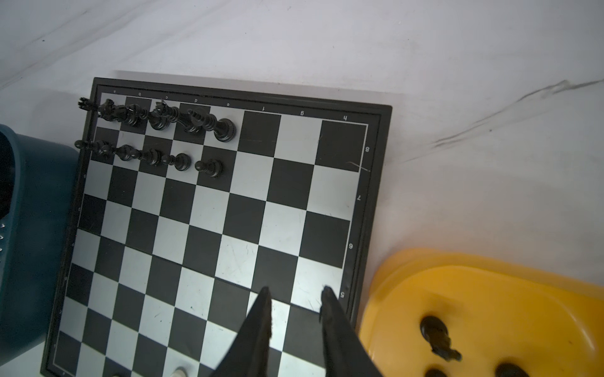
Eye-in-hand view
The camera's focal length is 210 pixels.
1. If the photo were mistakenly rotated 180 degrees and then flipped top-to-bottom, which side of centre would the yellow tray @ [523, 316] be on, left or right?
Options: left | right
left
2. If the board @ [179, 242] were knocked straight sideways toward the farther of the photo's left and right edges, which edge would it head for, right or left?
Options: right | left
right
